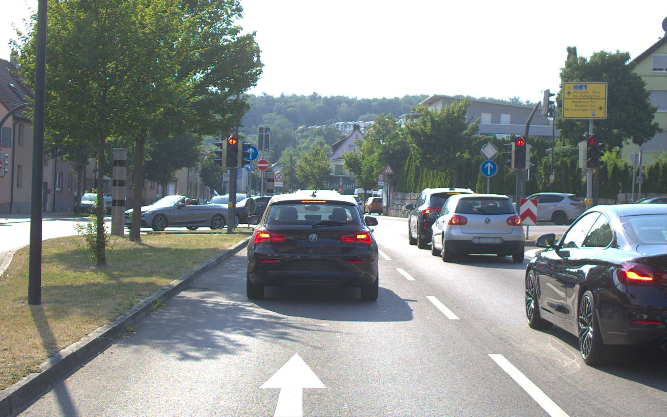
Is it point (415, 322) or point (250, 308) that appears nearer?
point (415, 322)

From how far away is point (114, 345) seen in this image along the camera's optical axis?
36.3 ft

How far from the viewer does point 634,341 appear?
928 centimetres

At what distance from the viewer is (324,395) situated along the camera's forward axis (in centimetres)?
866

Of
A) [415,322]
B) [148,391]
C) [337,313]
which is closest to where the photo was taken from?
[148,391]

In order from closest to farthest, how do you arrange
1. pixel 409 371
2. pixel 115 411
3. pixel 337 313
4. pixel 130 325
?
pixel 115 411 < pixel 409 371 < pixel 130 325 < pixel 337 313

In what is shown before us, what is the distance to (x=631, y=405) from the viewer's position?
8504mm

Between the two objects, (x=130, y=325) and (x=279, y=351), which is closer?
(x=279, y=351)

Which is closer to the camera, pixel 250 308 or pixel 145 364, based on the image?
pixel 145 364

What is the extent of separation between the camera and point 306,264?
15.2 metres

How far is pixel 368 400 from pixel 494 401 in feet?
2.97

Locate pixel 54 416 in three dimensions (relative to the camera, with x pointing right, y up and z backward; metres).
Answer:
(-1.83, -1.39, -7.87)

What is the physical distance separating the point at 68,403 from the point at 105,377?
1.17 meters

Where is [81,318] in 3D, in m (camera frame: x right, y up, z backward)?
(-2.53, -1.14, -12.05)

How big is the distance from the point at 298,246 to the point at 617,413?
752 centimetres

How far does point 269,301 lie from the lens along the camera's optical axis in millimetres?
15898

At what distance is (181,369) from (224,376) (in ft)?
1.86

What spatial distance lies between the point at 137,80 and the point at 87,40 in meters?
0.98

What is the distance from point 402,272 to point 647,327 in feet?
40.7

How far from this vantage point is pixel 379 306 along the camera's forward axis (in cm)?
1544

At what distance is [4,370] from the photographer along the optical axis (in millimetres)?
8646

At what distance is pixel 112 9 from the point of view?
64.5ft

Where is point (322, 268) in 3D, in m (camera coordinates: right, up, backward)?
(-0.11, -0.81, -15.23)
